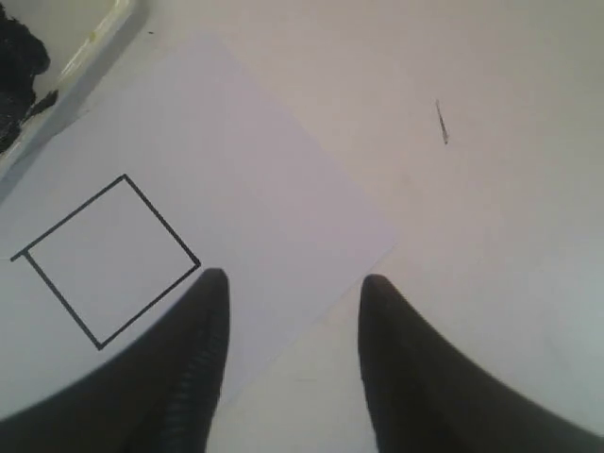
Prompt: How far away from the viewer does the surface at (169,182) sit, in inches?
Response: Approximately 13.3 in.

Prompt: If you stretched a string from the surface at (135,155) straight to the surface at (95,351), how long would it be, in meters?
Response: About 0.137 m apart.

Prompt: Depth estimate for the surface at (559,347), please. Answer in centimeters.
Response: Roughly 31.8 cm from the viewpoint.

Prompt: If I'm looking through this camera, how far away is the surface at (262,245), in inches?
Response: Estimated at 12.9 in.

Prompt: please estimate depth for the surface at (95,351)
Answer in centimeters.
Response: About 29.9 cm.

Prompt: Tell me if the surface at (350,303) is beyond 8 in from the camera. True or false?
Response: true

